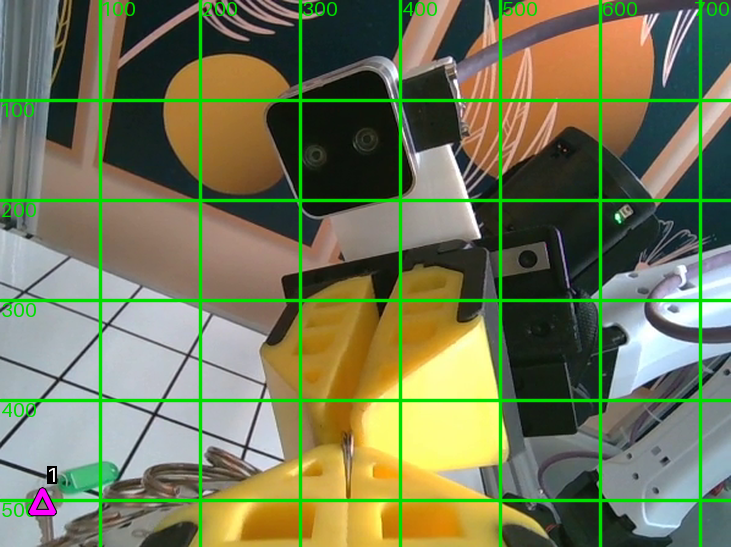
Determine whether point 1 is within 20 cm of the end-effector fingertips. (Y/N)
N
